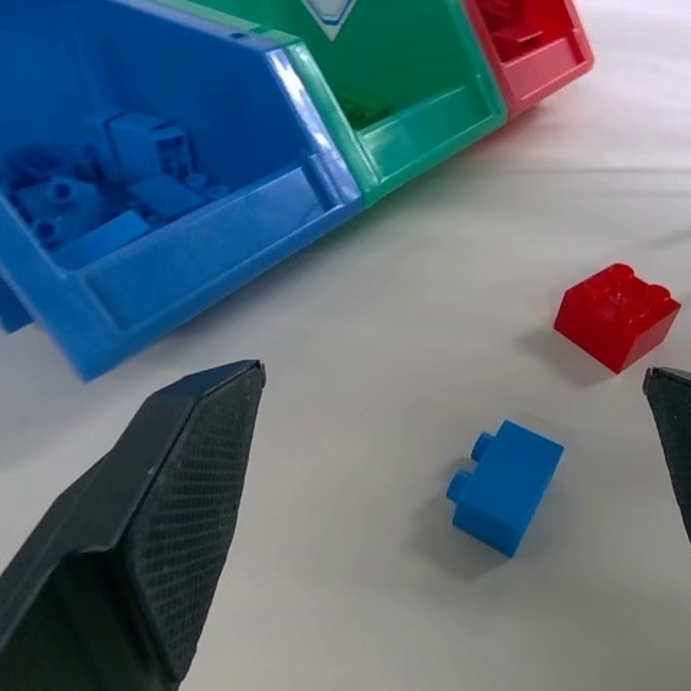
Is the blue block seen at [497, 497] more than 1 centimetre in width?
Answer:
yes
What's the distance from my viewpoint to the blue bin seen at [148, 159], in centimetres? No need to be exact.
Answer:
26 centimetres
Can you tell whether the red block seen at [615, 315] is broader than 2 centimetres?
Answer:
yes
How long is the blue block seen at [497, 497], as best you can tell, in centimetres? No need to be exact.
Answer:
4 centimetres
